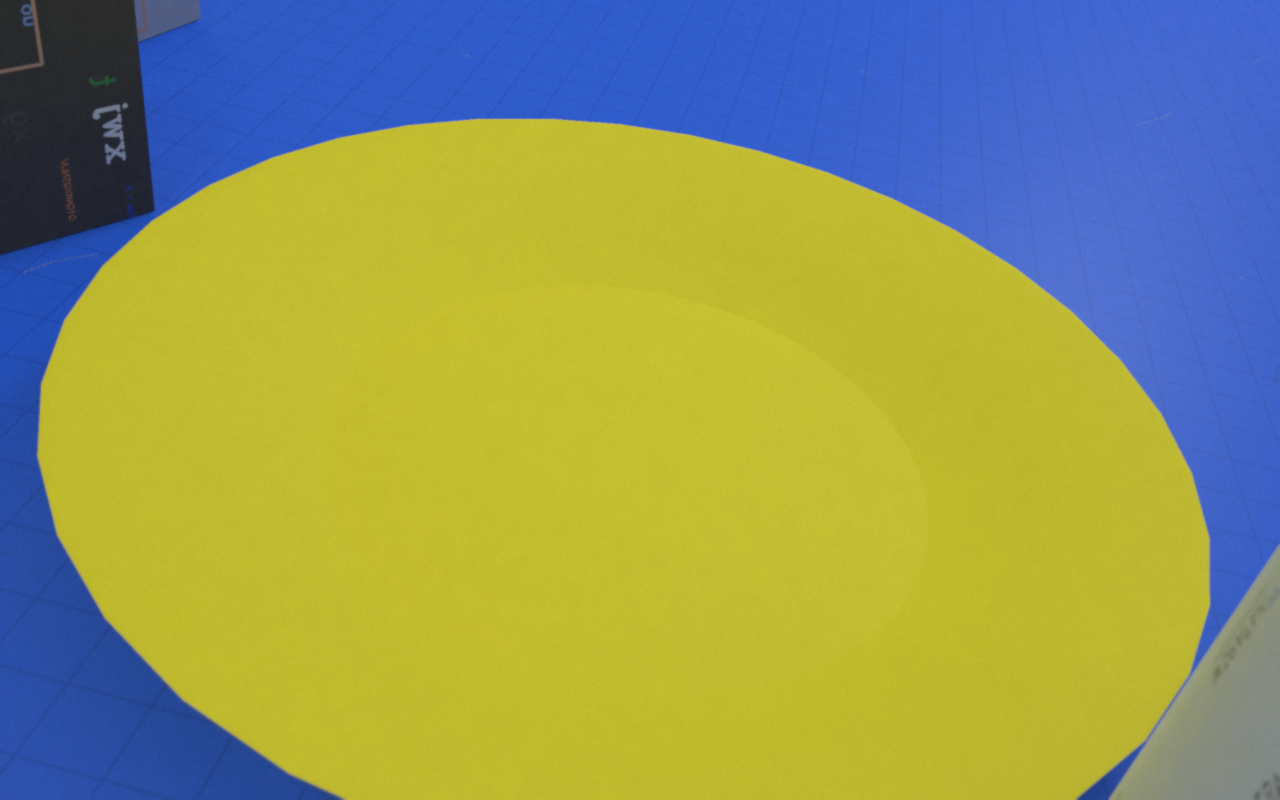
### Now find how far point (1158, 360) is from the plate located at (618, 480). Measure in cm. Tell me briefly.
roughly 16.0 centimetres

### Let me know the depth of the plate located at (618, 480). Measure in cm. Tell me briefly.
I'd estimate 23.9 centimetres.

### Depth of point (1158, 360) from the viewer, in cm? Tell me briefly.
About 31.5 centimetres.

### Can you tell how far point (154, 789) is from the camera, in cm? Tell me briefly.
Looks like 17.7 centimetres.

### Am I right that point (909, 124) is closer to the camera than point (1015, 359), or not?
no

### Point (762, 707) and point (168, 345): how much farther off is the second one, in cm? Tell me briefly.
Roughly 3.1 centimetres farther from the camera.

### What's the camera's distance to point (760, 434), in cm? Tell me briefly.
25.8 centimetres from the camera.

